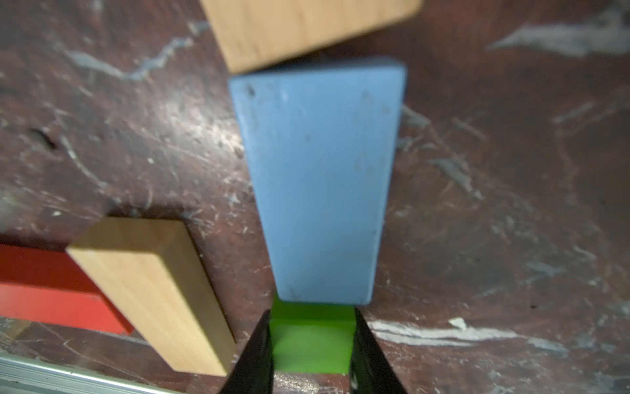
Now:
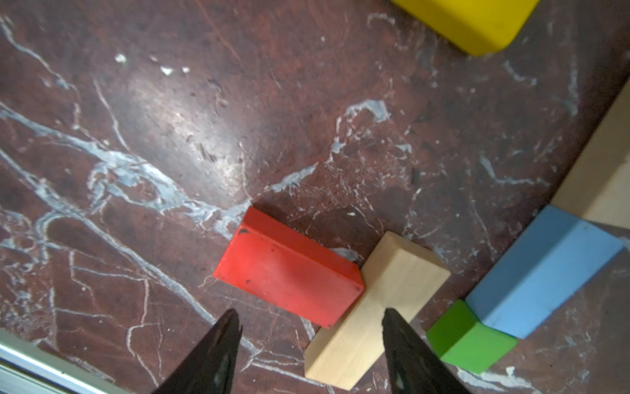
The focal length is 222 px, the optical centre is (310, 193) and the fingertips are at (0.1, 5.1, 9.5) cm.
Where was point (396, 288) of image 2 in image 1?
[122, 290]
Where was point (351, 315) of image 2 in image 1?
[129, 319]
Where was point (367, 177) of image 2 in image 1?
[11, 167]
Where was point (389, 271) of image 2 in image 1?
[92, 273]
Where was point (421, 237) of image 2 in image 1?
[147, 208]
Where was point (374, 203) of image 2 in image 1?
[57, 192]
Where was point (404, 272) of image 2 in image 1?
[106, 270]
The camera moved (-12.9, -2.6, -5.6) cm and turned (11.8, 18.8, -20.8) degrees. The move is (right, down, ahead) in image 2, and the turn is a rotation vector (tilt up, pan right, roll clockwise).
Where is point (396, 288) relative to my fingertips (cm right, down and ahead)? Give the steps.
Same point in image 1: (122, 290)
Lens distortion: small
Without the rotation = (122, 290) rotated by (-11.8, -18.8, 20.8) degrees = (-161, 276)
Shift in x = -161 - 396 = -557 px
Pixels from centre = -161 - 310 = -471 px
Depth = (focal length * move right - pixels from centre * move ahead) / shift = (222 * (-12.9) - (-471) * (-5.6)) / (-557) = (-2863.8 - 2637.6) / (-557) = -5501.4 / (-557) = 9.9 cm
Right of the camera ~ 3.9 cm
Down from the camera ~ 4.0 cm
From the fingertips = (right, down, depth) - fingertips = (3.9, 4.0, 9.9) - (0.1, 5.1, 9.5) = (3.8, -1.1, 0.4) cm
Between the fingers? maybe
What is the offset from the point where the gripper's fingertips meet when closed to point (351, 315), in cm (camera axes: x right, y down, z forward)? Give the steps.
Same point in image 1: (129, 319)
Lens distortion: small
Without the rotation = (129, 319) rotated by (-11.8, -18.8, 20.8) degrees = (-187, 332)
Shift in x = -187 - 351 = -538 px
Pixels from centre = -187 - 310 = -497 px
Depth = (focal length * move right - pixels from centre * move ahead) / shift = (222 * (-12.9) - (-497) * (-5.6)) / (-538) = (-2863.8 - 2783.2) / (-538) = -5647 / (-538) = 10.5 cm
Right of the camera ~ 2.0 cm
Down from the camera ~ 5.4 cm
From the fingertips = (right, down, depth) - fingertips = (2.0, 5.4, 10.5) - (0.1, 5.1, 9.5) = (1.9, 0.3, 1.0) cm
Between the fingers? maybe
